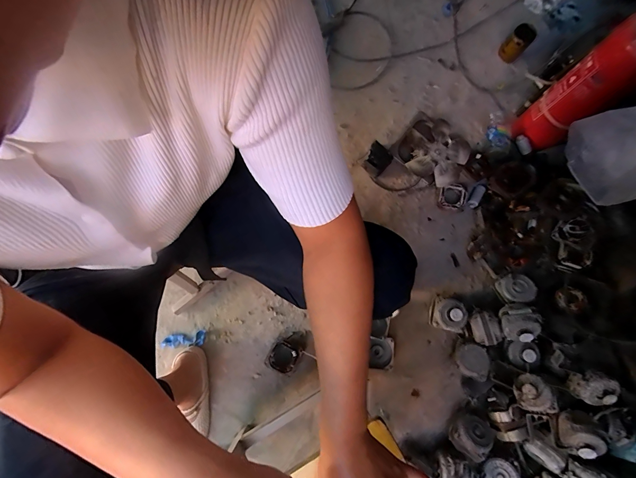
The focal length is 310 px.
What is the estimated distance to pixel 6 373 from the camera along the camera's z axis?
0.853 ft

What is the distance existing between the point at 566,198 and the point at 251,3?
875 mm

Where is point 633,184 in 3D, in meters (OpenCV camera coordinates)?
(0.427, -0.073, 0.414)

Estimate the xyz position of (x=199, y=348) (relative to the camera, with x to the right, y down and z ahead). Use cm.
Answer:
(-31.3, 29.0, 80.9)

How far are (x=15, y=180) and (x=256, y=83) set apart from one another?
0.157m

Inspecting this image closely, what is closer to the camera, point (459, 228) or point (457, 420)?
point (457, 420)

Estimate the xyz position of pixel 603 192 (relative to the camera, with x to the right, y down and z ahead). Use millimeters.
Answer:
(422, -69, 452)

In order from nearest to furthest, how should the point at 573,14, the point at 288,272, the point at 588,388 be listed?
the point at 288,272, the point at 588,388, the point at 573,14

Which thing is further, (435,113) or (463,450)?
(435,113)

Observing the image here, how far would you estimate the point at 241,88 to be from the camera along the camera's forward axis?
183 millimetres

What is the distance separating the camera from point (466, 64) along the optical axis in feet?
3.370

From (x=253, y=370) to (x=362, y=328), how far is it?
600 millimetres

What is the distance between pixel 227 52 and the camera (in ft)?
0.552

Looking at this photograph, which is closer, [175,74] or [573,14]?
[175,74]

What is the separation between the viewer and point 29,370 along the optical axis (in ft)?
0.879

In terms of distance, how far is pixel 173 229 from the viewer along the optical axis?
0.359 m

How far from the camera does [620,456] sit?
725 millimetres

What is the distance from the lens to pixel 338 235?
0.314m

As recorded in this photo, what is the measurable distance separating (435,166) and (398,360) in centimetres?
53.4

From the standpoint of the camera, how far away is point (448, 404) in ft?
2.618

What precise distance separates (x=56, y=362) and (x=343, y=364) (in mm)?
266

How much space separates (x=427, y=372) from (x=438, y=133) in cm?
64.9

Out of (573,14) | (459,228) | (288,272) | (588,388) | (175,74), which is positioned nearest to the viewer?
(175,74)
